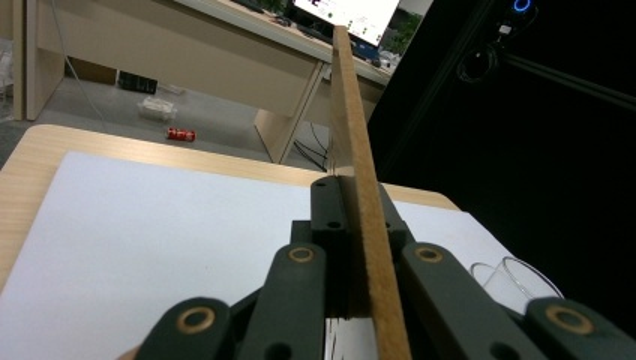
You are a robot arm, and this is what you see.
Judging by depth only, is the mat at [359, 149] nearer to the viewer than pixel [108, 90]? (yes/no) Yes
